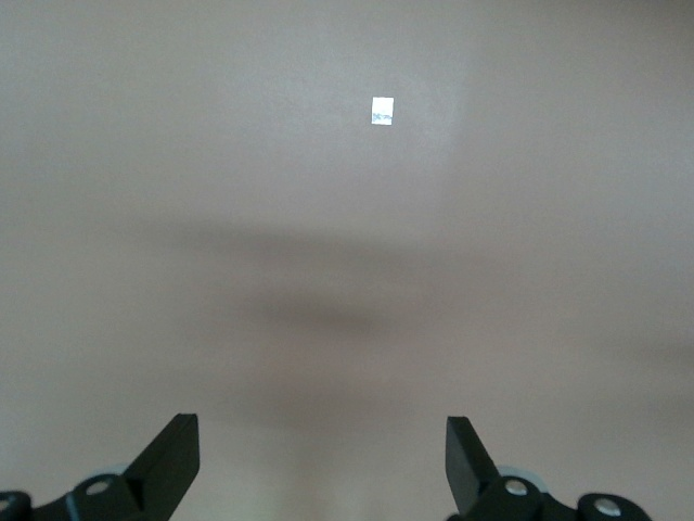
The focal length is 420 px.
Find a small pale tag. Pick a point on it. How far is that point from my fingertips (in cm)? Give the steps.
Where the fingertips would meet: pixel (324, 424), depth ≈ 16.4 cm
Small pale tag: pixel (382, 111), depth ≈ 49.3 cm
Forward = object depth − fingertip depth = 49.3 − 16.4 = 32.9 cm
Right of the fingertips ≈ 4.8 cm
Down from the fingertips ≈ -24.3 cm
Distance = √(forward² + right² + down²) = √(32.9² + 4.8² + (-24.3)²) = 41.2 cm
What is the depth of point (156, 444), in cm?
12.6
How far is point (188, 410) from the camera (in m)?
0.584
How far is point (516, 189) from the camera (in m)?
0.522
